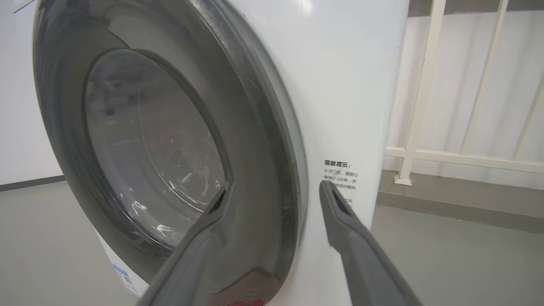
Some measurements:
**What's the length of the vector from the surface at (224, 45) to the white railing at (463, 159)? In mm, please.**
around 1198mm

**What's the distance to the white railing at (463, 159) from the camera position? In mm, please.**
around 923mm

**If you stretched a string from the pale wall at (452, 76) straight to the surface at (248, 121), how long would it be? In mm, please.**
around 1145mm

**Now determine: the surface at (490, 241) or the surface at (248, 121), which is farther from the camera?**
the surface at (490, 241)

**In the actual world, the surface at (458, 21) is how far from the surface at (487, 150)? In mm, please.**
around 575mm

